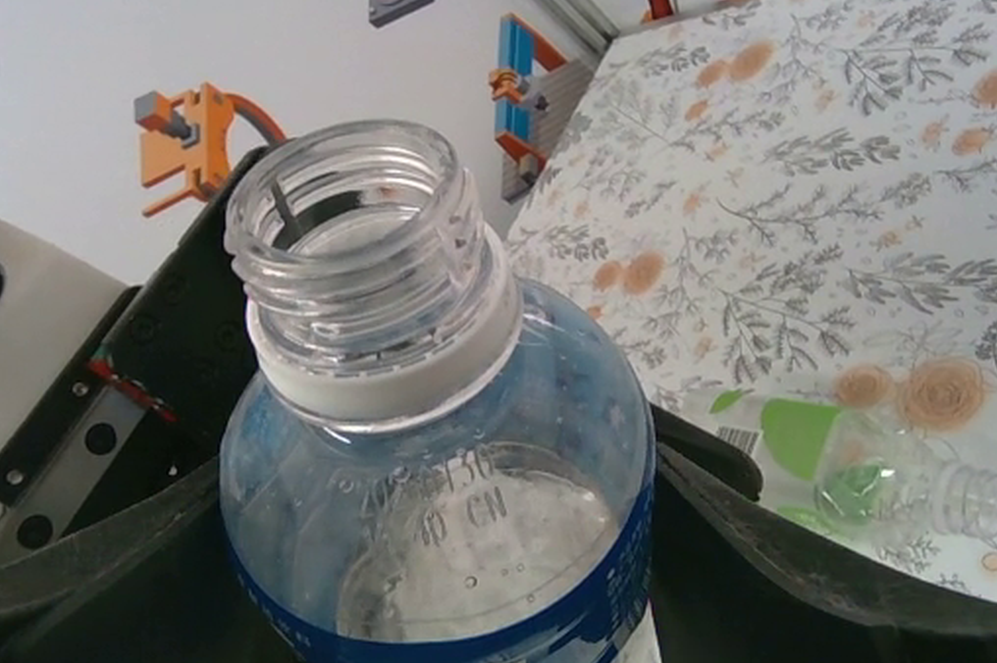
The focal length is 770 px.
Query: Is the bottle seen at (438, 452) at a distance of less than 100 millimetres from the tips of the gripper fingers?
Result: Yes
